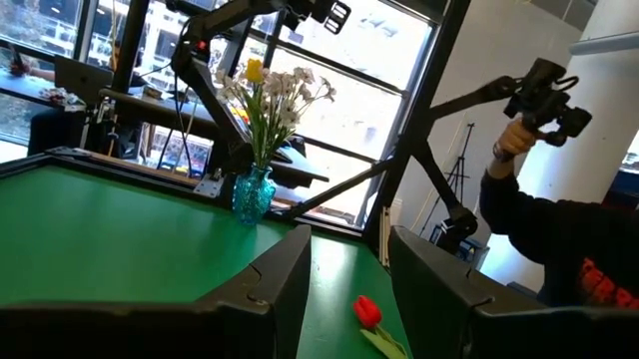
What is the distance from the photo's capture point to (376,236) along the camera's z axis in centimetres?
87.1

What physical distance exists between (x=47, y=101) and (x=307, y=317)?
2220mm

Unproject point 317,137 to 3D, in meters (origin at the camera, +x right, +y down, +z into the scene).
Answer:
(-0.057, -0.505, 3.551)

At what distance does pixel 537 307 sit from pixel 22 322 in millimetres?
75

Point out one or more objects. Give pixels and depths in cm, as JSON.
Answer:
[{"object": "teal vase", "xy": [253, 193], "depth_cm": 72.8}]

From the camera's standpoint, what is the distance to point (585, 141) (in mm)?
2809

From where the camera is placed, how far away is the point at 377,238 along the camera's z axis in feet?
2.856

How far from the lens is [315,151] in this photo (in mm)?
3581

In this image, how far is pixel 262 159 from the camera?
716mm

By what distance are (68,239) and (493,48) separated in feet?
11.981

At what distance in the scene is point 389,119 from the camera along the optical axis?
358.0 cm

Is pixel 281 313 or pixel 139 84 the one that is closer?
pixel 281 313

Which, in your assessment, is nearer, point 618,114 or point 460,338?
point 460,338

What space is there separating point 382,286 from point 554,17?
3688mm

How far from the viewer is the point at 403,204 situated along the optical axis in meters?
3.477

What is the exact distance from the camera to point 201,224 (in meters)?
0.653

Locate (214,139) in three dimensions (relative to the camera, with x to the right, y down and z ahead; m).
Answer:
(-0.372, -0.152, 1.113)

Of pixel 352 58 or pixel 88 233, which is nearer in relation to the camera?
pixel 88 233
